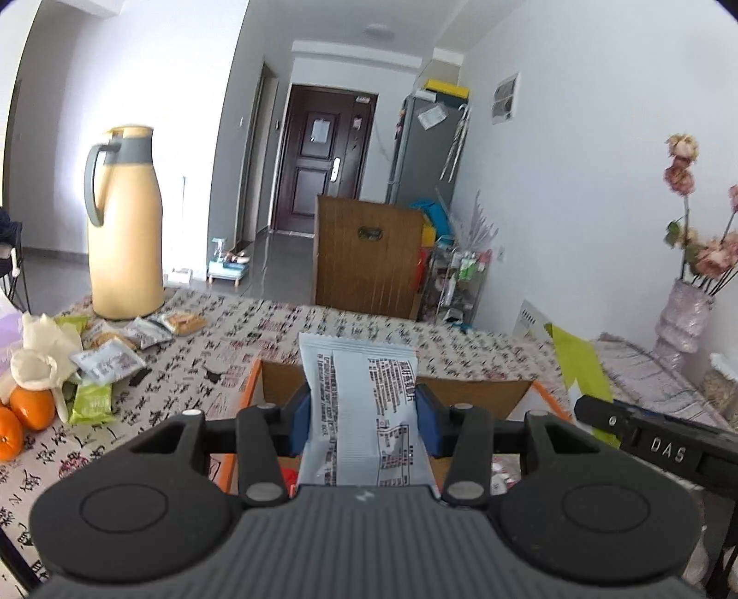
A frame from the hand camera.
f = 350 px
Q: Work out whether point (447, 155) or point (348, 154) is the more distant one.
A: Point (348, 154)
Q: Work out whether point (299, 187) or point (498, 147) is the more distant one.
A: Point (299, 187)
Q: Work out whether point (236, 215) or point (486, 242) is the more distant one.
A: Point (236, 215)
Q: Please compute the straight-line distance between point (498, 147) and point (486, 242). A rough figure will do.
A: 67 cm
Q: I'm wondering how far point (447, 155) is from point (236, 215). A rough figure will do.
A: 210 cm
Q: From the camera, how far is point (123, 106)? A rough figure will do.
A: 198 cm
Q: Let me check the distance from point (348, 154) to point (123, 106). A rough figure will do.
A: 300 cm
